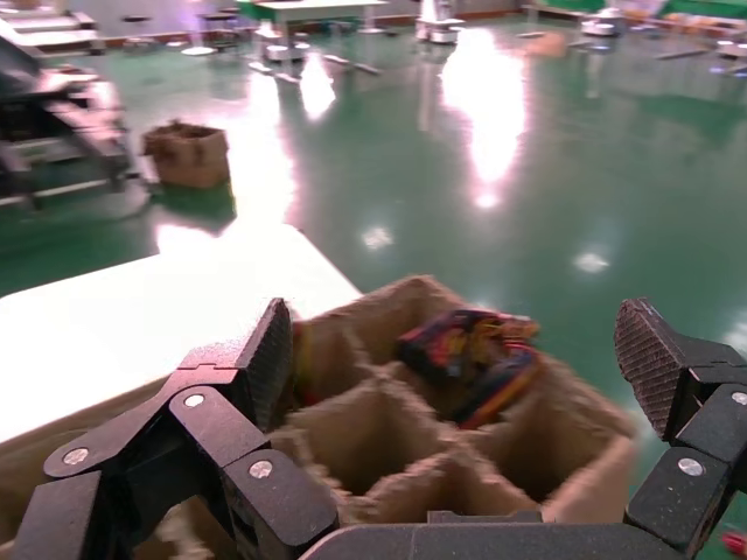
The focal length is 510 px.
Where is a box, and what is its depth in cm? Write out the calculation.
Pixel: (186, 148)
Edges: (150, 157), (227, 152)
Span in the image = sqrt((227 - 150)^2 + (157 - 152)^2) = 77 px
Physical span: about 44.0 cm
Depth = focal length * physical span / span in the image = 510 * 44.0 / 77 = 291.4 cm
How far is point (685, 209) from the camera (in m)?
2.724
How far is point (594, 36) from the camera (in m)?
6.869
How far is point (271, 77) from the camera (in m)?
4.912
